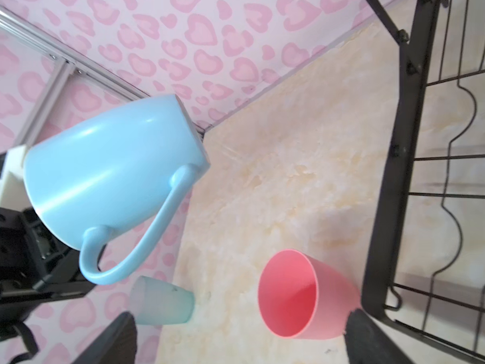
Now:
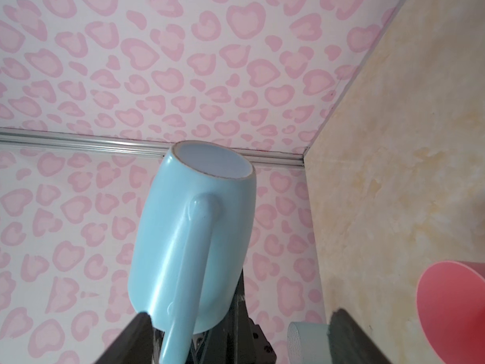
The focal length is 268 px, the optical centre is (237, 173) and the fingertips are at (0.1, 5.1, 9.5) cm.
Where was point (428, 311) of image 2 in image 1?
[267, 283]
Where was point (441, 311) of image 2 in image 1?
[275, 285]
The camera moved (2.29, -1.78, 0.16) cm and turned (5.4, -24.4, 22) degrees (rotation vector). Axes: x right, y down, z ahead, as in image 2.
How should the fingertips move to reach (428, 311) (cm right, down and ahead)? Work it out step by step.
In image 1: (267, 283)
Lens distortion: small, but non-square pixels can throw off triangulation
Estimated depth ≈ 24.6 cm
Right of the camera ≈ 17.6 cm
Down from the camera ≈ 11.7 cm
From the fingertips = (right, down, depth) - fingertips = (17.6, 11.7, 24.6) - (0.1, 5.1, 9.5) = (17.5, 6.6, 15.1) cm
Would the fingertips close on that exact spot? no
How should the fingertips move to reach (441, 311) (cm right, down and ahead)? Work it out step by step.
In image 1: (275, 285)
Lens distortion: small, but non-square pixels can throw off triangulation
Estimated depth ≈ 24.6 cm
Right of the camera ≈ 18.8 cm
Down from the camera ≈ 11.7 cm
From the fingertips = (right, down, depth) - fingertips = (18.8, 11.7, 24.6) - (0.1, 5.1, 9.5) = (18.7, 6.6, 15.1) cm
Would the fingertips close on that exact spot? no
